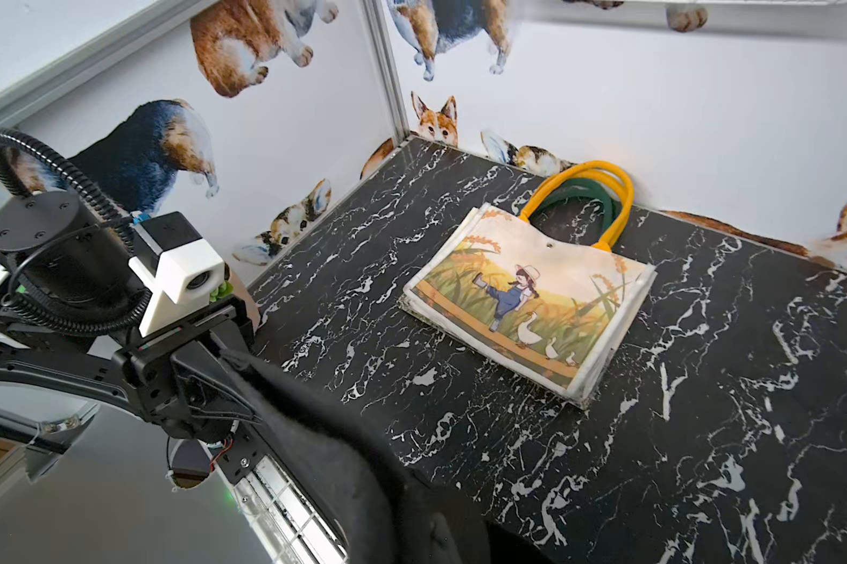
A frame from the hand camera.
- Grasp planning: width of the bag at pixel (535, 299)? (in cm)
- around 33.9cm
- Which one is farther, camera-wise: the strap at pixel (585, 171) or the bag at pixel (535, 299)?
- the strap
